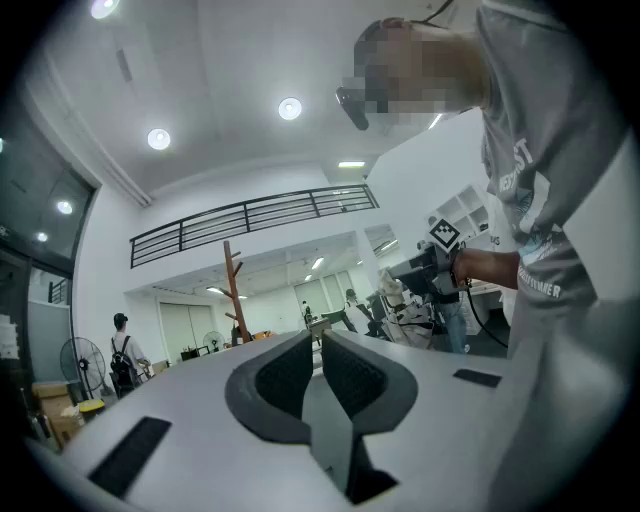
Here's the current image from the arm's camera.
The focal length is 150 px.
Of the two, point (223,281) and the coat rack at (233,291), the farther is point (223,281).
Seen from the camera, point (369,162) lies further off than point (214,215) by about 1.2 meters.
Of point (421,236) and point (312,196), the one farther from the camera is point (312,196).
